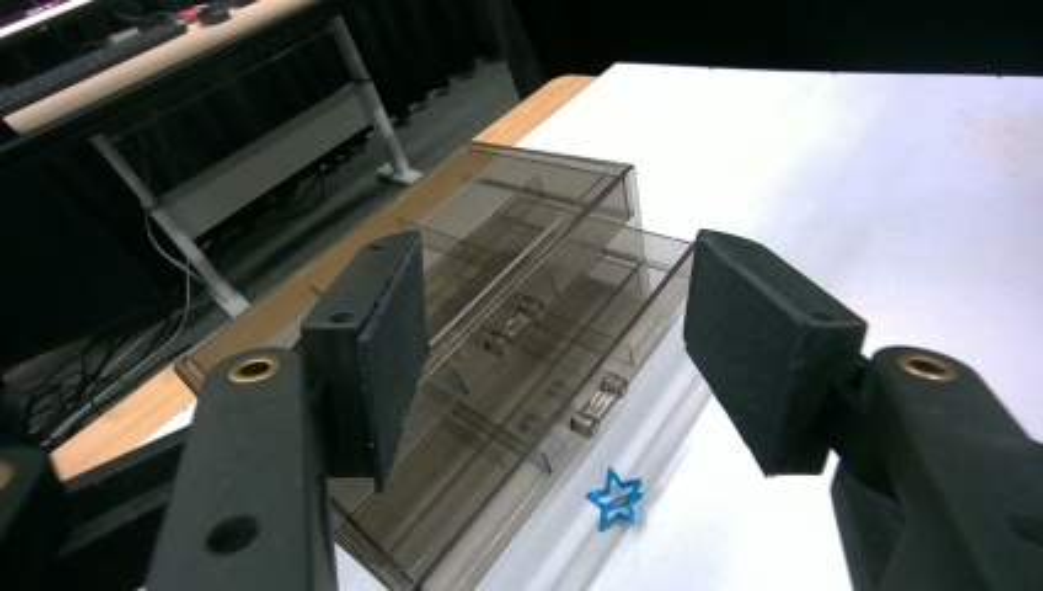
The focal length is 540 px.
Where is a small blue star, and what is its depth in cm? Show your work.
Position in the image: (618, 508)
Opposite edges: (609, 468), (622, 521)
Span in the image = sqrt((622 - 609)**2 + (521 - 468)**2) = 55 px
Actual span ~ 2.6 cm
Depth = focal length * actual span / span in the image = 540 * 2.6 / 55 = 25.5 cm
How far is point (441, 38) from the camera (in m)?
2.50
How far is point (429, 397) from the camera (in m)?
0.23
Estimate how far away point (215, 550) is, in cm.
4.9
